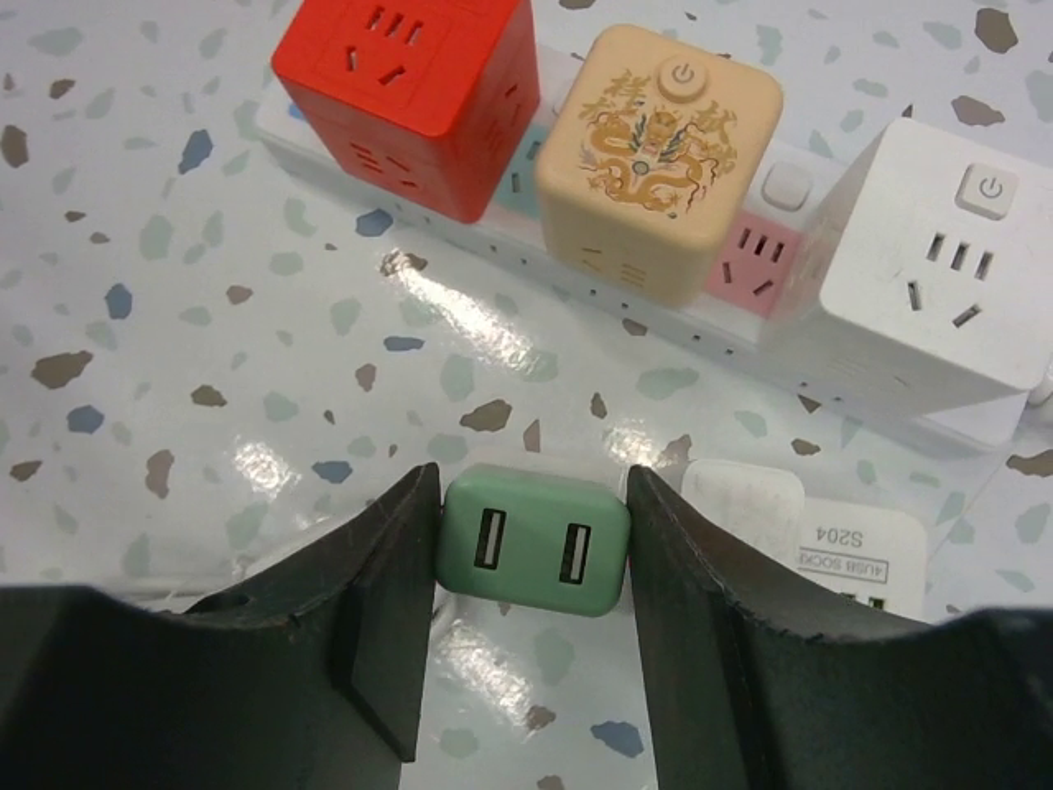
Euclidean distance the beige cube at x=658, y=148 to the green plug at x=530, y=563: 11.5 centimetres
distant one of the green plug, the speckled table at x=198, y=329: the speckled table
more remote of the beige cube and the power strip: the power strip
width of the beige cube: 5.5 centimetres
